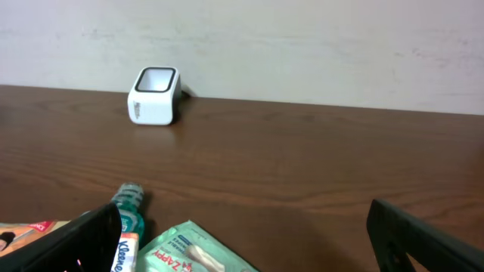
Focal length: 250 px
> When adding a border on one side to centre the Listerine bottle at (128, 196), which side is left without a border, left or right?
right
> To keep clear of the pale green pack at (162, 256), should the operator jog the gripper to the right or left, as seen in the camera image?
right
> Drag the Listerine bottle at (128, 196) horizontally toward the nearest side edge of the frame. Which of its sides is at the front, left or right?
left
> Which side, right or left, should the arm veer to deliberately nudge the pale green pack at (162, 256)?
left
